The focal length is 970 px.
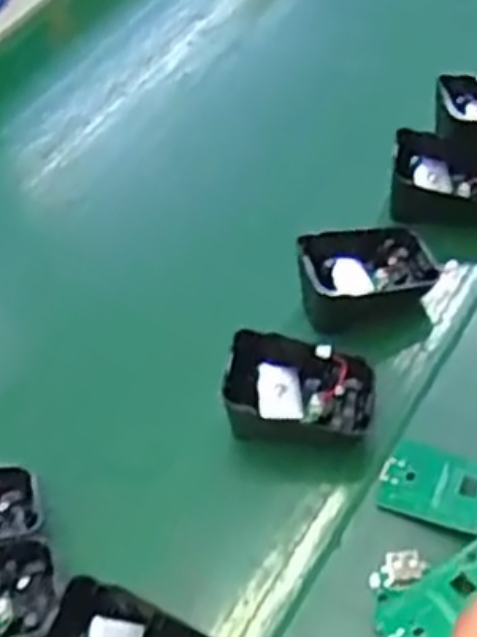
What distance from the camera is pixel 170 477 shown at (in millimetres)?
812

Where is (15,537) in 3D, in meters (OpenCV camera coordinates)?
(-0.093, 0.091, 0.420)

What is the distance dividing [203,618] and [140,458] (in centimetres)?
14.4

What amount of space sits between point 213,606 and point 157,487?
11.3 centimetres

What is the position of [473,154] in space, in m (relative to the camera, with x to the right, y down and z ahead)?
(0.132, -0.092, 0.533)

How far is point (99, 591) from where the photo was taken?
0.396m

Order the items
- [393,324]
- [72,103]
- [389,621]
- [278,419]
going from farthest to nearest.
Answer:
[72,103]
[393,324]
[278,419]
[389,621]

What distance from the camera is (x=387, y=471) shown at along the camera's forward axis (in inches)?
17.08

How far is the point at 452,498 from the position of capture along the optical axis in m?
0.420

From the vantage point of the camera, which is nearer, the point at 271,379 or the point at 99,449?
the point at 271,379

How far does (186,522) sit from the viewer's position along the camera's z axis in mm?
823

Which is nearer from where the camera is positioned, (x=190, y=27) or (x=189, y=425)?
(x=190, y=27)

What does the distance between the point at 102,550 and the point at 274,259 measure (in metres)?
0.285

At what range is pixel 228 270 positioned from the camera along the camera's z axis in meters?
0.734

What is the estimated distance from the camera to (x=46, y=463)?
0.801 meters

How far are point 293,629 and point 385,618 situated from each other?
0.120 ft

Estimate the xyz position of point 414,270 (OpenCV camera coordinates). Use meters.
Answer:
(0.092, -0.025, 0.503)

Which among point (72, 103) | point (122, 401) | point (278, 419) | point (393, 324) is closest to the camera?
point (278, 419)

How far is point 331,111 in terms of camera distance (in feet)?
2.190

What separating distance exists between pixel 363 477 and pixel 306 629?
82 millimetres

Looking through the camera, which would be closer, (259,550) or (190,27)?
(190,27)

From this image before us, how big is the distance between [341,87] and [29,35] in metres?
0.276

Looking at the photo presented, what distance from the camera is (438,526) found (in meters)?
0.417
